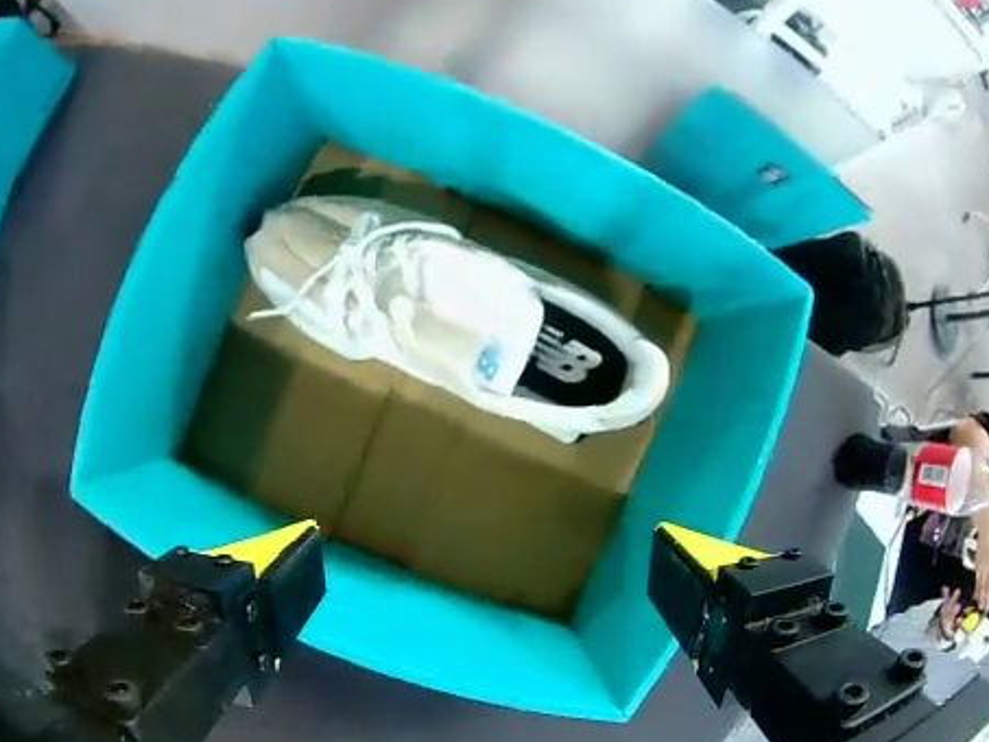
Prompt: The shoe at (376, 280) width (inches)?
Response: 3.2 in.

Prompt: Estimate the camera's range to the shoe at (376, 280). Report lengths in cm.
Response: 25.2 cm.

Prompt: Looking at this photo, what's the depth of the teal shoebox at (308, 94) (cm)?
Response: 26.1 cm.

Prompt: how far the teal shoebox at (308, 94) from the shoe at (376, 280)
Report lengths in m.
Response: 0.152 m.

